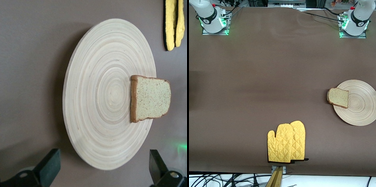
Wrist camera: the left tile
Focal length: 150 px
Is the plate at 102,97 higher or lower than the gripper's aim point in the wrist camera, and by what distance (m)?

A correction of 0.046 m up.

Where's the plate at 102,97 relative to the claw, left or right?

left

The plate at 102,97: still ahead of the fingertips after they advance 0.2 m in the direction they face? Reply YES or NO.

NO.

